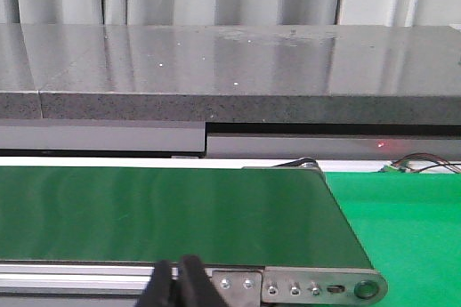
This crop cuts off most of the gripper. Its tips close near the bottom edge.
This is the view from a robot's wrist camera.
- the green conveyor belt at (114, 209) along-axis offset from the gripper tips: 0.236 m.
- required lateral move for the green conveyor belt at (114, 209): Left.
